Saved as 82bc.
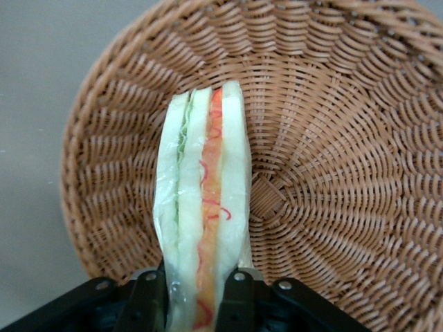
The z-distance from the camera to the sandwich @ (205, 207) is 12.9 centimetres.
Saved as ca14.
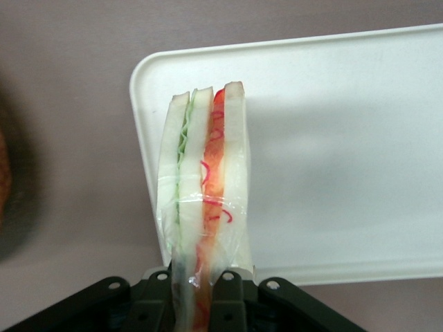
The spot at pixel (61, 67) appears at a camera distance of 25.2 centimetres.
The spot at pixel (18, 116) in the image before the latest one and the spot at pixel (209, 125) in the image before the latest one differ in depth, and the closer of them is the spot at pixel (209, 125) in the image before the latest one.
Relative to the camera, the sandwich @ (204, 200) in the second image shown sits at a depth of 12.8 centimetres.
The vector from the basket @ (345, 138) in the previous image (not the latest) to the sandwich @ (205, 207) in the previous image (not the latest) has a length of 12.9 centimetres.
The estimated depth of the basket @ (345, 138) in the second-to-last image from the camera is 19.9 centimetres.
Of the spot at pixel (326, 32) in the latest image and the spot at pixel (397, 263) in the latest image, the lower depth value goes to the spot at pixel (326, 32) in the latest image.
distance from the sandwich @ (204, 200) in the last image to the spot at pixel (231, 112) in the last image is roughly 5.8 centimetres
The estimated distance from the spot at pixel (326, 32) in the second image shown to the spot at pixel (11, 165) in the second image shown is 34.0 centimetres.
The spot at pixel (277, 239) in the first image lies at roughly 22.8 centimetres from the camera.
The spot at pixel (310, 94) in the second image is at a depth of 25.4 centimetres.
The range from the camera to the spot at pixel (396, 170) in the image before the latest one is 20.4 centimetres.
